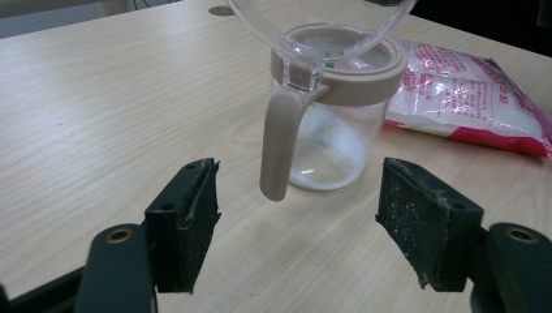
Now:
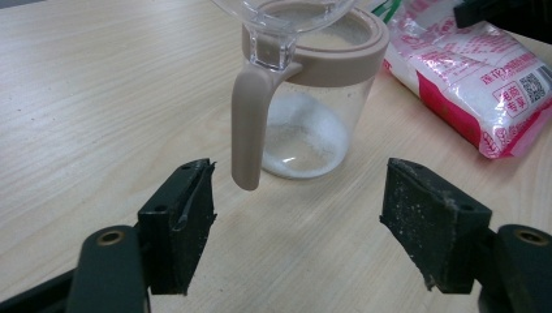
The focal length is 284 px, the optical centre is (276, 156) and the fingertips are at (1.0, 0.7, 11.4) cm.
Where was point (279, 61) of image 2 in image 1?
[309, 84]
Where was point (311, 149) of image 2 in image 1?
[331, 162]
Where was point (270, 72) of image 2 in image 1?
[301, 94]
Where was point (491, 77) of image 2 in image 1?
[504, 95]
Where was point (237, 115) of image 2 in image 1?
[269, 131]
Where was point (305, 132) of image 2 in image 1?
[324, 146]
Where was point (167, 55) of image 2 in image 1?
[191, 73]
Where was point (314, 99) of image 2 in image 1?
[335, 117]
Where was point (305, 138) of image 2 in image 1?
[324, 152]
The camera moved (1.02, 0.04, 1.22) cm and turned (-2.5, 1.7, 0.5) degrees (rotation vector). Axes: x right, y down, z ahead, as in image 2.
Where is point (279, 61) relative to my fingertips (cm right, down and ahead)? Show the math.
Match in image 1: (309, 84)
Lens distortion: small
With the camera's turn undone = (309, 84) rotated by (2.5, -1.7, -0.5) degrees = (300, 71)
Parallax in x = 300 − 279 = 21 px
Pixels from centre = 300 − 276 = 24 px
Depth = (focal length × move right − pixels from centre × move ahead) / parallax = (284 × 1.02 − 24 × 1.22) / 21 = (289.68 − 29.28) / 21 = 260.4 / 21 = 12.4 cm
Right of the camera = (x − centre x) × depth / focal length = (279 − 276) × 12.4 / 284 = 0.1 cm
Down from the camera = (y − centre y) × depth / focal length = (61 − 156) × 12.4 / 284 = -4.1 cm
Offset = (right, down, depth) − fingertips = (0.1, -4.1, 12.4) − (1.0, 0.7, 11.4) = (-0.9, -4.8, 1.0) cm
Is that point where the fingertips would close? no
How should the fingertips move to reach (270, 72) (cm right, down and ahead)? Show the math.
Match in image 1: (301, 94)
Lens distortion: small
With the camera's turn undone = (301, 94) rotated by (2.5, -1.7, -0.5) degrees = (292, 81)
Parallax in x = 292 − 270 = 22 px
Pixels from centre = 292 − 276 = 16 px
Depth = (focal length × move right − pixels from centre × move ahead) / parallax = (284 × 1.02 − 16 × 1.22) / 22 = (289.68 − 19.52) / 22 = 270.16 / 22 = 12.3 cm
Right of the camera = (x − centre x) × depth / focal length = (270 − 276) × 12.3 / 284 = -0.3 cm
Down from the camera = (y − centre y) × depth / focal length = (72 − 156) × 12.3 / 284 = -3.6 cm
Offset = (right, down, depth) − fingertips = (-0.3, -3.6, 12.3) − (1.0, 0.7, 11.4) = (-1.3, -4.3, 0.9) cm
Is that point where the fingertips would close? no
